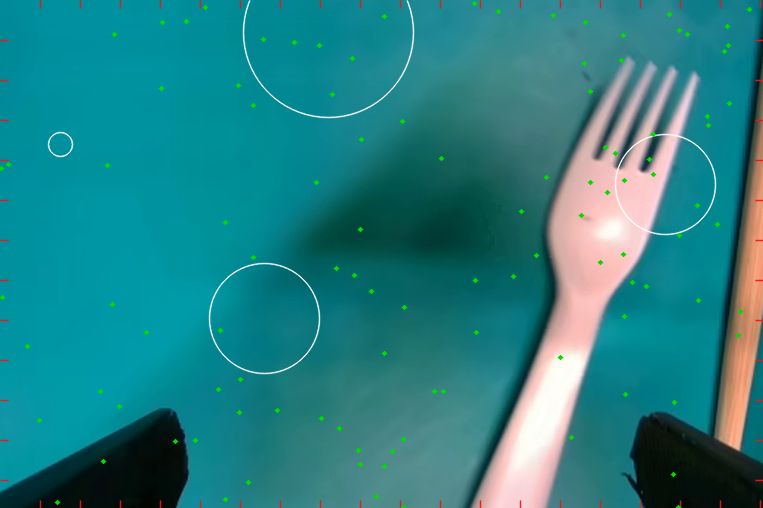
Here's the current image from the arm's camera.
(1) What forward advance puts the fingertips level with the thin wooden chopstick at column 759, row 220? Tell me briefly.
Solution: Approximately 4.6 cm.
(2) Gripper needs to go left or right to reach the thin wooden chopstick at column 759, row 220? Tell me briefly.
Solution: Right.
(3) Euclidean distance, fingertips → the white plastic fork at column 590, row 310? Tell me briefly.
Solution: Roughly 6.7 cm.
